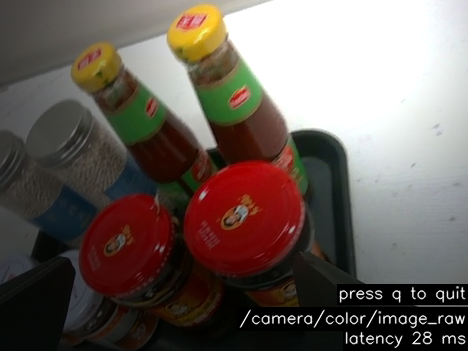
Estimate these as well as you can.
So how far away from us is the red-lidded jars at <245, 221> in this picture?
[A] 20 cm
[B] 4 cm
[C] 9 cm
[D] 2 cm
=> [A]
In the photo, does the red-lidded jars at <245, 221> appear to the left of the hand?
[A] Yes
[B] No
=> [B]
